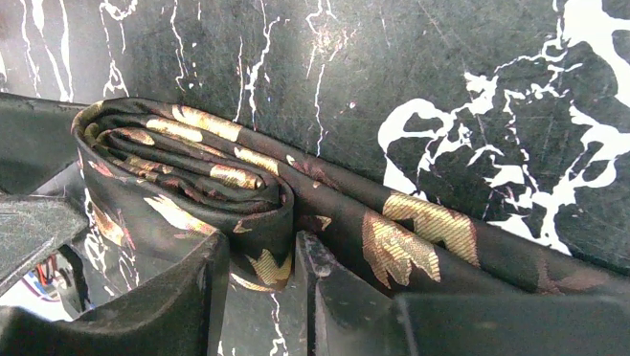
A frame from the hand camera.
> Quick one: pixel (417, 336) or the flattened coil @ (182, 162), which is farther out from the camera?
The flattened coil @ (182, 162).
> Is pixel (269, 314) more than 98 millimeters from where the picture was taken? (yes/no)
Yes.
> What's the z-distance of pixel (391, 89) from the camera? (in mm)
117 millimeters.
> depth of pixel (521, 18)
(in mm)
94 millimeters.
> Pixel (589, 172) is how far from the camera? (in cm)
9.7 centimeters.
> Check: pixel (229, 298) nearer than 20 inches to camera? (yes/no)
Yes.
